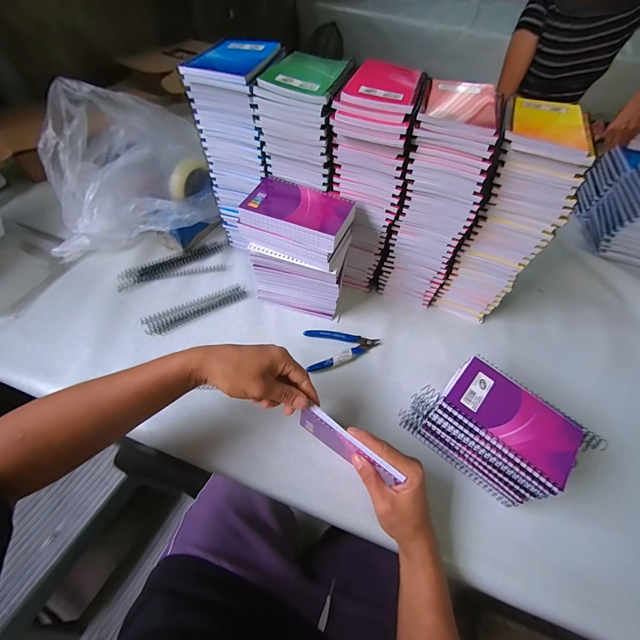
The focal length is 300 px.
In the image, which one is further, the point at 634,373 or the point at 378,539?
the point at 634,373

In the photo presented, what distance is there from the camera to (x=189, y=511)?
468mm

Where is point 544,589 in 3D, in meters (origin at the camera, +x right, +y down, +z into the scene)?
(0.242, 0.290, 0.320)

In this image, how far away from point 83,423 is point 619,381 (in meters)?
0.70

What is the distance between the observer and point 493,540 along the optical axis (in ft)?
1.13

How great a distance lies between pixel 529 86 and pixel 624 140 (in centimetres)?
37.7

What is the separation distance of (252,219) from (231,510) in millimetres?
435

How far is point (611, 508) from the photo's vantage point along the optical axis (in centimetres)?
36.3

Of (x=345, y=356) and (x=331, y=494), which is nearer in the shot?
(x=331, y=494)

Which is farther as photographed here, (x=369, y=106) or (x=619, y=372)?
(x=619, y=372)

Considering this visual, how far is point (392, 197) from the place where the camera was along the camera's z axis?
38.5 centimetres

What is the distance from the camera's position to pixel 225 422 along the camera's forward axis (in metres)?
0.39

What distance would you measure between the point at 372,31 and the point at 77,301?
2172 millimetres

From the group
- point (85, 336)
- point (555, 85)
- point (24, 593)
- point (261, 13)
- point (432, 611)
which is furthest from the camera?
point (261, 13)

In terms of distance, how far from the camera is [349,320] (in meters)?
0.50

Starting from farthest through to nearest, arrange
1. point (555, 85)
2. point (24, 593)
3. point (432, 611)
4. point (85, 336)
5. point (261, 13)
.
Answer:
point (261, 13), point (555, 85), point (24, 593), point (85, 336), point (432, 611)

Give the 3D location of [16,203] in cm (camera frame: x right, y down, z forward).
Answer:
(-61.3, -23.5, 60.1)

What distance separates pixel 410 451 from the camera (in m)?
0.39

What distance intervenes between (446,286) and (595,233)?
0.42 meters

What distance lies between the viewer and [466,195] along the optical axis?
35.2 cm

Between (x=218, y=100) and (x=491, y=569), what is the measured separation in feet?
2.07

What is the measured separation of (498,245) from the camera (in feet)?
1.35

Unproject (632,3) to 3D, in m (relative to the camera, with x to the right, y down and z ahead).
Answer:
(0.865, -0.876, 0.822)
